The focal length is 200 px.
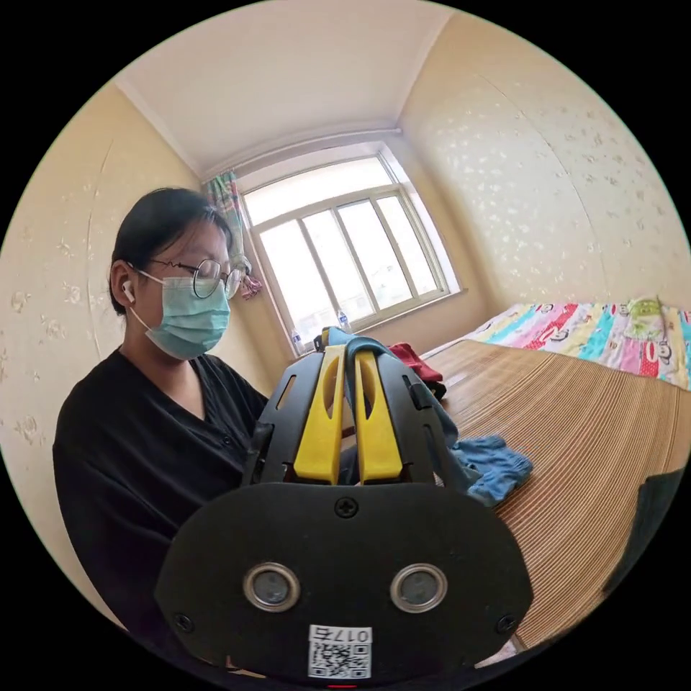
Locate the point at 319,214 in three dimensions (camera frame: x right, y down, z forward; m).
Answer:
(-0.274, -1.438, 1.815)

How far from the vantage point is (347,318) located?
183.0 cm

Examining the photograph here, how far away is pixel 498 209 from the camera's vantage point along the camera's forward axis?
1148 millimetres

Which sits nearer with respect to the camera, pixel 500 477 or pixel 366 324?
pixel 500 477

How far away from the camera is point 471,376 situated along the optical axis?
876 mm

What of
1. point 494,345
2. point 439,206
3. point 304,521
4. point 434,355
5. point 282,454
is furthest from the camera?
point 439,206

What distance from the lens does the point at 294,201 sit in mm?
1757

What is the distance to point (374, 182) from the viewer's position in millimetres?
1792

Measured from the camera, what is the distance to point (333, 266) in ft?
6.147

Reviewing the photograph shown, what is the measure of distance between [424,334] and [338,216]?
1486 mm

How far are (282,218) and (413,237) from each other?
1.411 meters

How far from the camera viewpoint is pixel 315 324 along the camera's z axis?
6.203ft

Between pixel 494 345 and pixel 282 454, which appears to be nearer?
pixel 282 454

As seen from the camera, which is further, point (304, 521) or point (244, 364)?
point (244, 364)

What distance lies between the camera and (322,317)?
1.893 metres

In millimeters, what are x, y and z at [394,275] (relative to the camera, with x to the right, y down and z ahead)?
(496, -789, 1938)

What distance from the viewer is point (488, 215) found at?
1.287m

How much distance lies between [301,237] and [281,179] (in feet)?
2.691

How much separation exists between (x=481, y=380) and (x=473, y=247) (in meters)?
1.650

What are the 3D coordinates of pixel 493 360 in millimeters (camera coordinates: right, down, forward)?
(771, 39, 890)

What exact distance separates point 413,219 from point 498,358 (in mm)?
1788

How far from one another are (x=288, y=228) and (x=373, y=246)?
0.897 m

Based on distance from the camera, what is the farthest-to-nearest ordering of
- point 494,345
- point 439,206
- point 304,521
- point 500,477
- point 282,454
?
point 439,206 > point 494,345 > point 500,477 > point 282,454 > point 304,521
